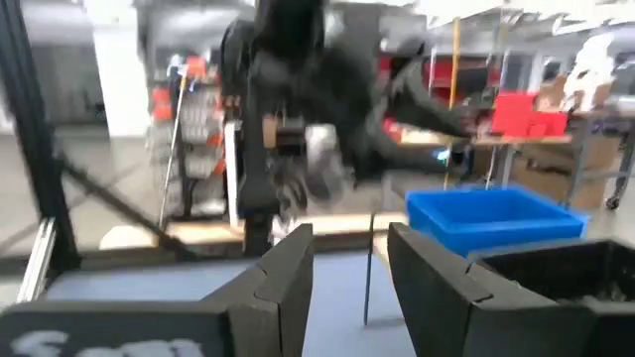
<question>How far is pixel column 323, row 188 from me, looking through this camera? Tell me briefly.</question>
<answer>Roughly 0.25 m from the viewpoint.</answer>
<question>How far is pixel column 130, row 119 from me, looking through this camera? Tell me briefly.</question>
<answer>Roughly 4.62 m from the viewpoint.</answer>
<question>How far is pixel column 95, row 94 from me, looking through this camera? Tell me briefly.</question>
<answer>Roughly 4.48 m from the viewpoint.</answer>
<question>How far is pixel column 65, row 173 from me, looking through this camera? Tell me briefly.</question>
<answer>Roughly 0.54 m from the viewpoint.</answer>
